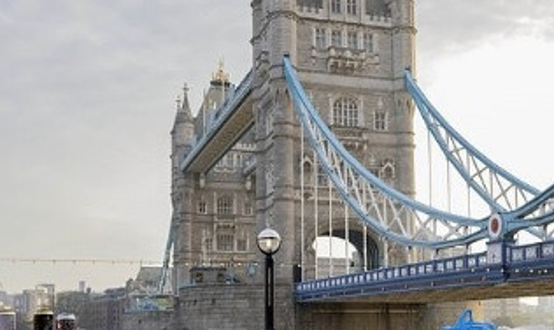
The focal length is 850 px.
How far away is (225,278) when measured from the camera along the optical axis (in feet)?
176

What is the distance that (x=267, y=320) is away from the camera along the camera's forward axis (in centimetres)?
1064

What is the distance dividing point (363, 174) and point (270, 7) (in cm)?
1703

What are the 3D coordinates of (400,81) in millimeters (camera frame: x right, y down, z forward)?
(8885, -5940, 61130)

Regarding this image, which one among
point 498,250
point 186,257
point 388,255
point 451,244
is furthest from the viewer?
point 186,257

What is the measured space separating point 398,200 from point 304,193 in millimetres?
10572

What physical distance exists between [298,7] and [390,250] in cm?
1887

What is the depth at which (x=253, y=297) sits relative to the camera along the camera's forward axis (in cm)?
4774

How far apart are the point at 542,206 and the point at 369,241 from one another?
25.0 m

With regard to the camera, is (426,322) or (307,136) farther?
(307,136)

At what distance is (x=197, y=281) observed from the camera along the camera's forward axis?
2100 inches

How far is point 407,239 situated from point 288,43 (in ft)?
65.0

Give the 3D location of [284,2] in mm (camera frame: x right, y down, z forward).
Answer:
(620, -11392, 61267)

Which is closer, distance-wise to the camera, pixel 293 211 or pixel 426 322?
pixel 426 322

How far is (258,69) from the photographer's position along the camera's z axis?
63502mm

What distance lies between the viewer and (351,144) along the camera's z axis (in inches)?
2358

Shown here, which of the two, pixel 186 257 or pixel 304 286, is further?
pixel 186 257

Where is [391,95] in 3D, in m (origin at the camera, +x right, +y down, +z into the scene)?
(8.28, -4.95, 61.27)

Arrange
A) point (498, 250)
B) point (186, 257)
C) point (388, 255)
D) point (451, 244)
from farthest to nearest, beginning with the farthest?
point (186, 257)
point (388, 255)
point (451, 244)
point (498, 250)

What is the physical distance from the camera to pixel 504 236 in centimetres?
3560

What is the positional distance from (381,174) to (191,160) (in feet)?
87.0

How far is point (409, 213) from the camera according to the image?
59340 mm

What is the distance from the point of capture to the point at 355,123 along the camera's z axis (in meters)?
60.8
